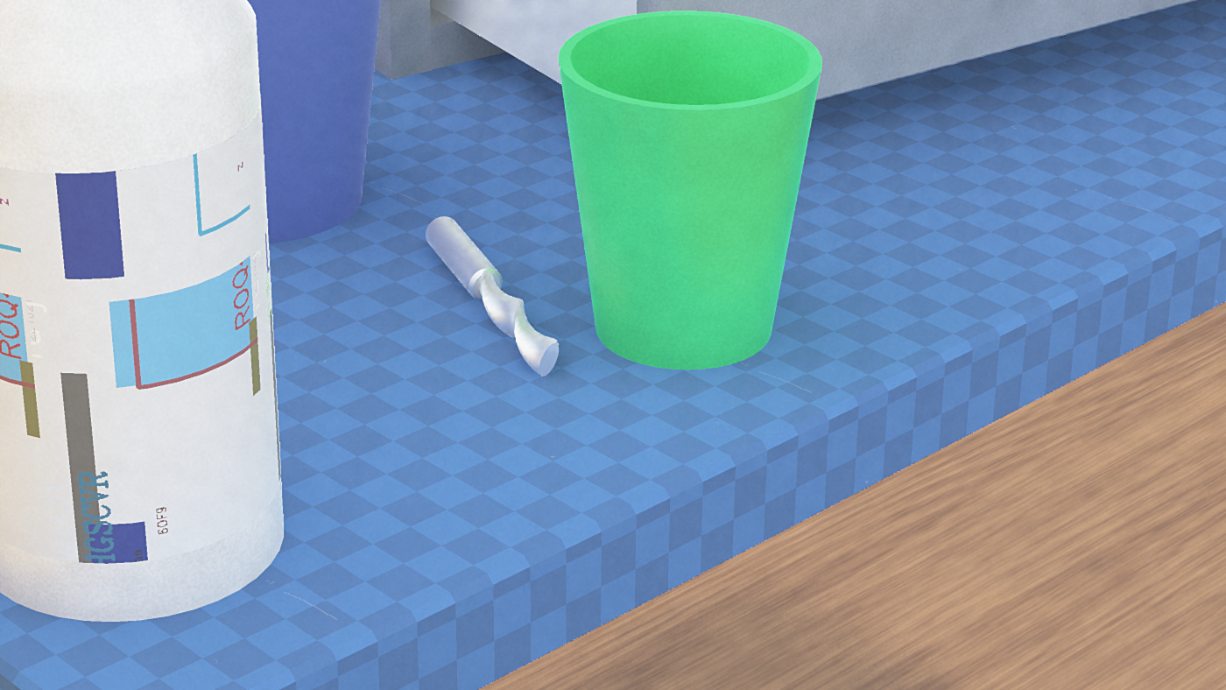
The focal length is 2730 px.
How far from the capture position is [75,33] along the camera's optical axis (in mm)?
535

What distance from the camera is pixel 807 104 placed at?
2.205 ft

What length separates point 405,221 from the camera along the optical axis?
30.43 inches

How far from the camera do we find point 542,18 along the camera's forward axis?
2.706 feet

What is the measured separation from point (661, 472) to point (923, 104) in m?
0.243

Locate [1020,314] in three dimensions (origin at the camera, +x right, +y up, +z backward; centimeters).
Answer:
(10.9, 0.8, -72.6)

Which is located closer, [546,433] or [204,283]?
[204,283]

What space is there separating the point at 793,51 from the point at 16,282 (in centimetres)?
22.6

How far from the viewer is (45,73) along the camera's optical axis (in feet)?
1.753

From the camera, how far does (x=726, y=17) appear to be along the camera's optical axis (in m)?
0.706

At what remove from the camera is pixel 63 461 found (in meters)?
0.574

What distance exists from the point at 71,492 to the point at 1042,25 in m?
0.395

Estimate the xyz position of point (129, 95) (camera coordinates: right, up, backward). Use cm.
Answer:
(-9.5, 4.9, -53.7)

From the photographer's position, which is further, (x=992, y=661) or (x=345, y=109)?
(x=992, y=661)

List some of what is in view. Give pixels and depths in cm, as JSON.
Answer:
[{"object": "cup", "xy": [686, 178], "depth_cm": 66.3}]

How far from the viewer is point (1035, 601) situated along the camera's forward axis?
1785 mm

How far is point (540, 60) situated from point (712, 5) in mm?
77

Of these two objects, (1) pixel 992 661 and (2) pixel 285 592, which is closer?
(2) pixel 285 592
